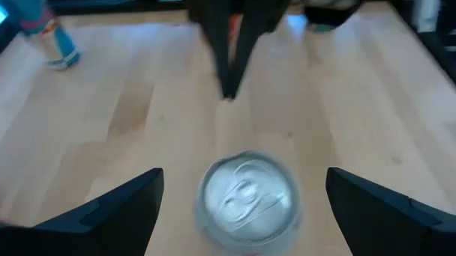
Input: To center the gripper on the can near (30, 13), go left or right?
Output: Left
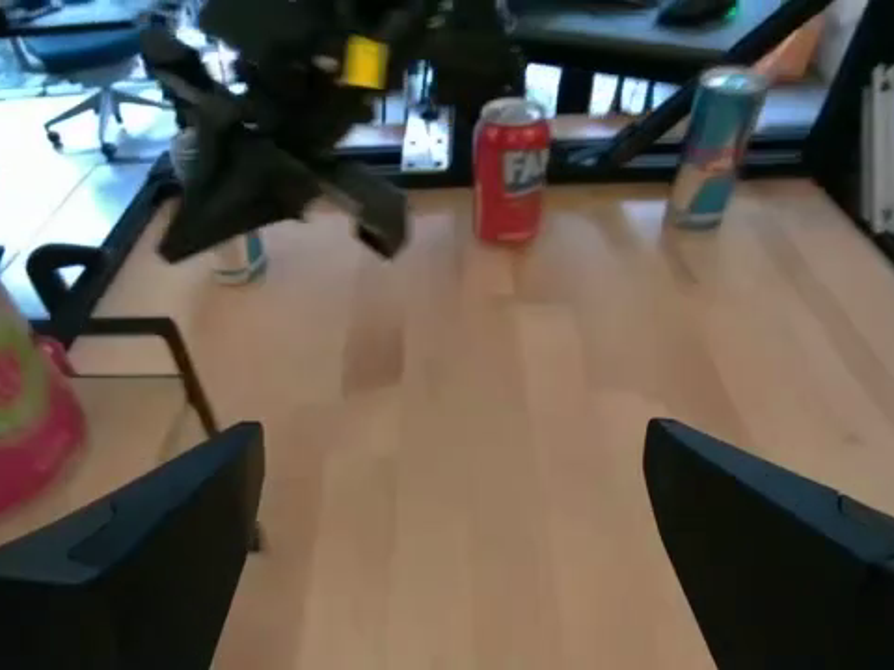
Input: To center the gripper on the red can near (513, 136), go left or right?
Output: Right
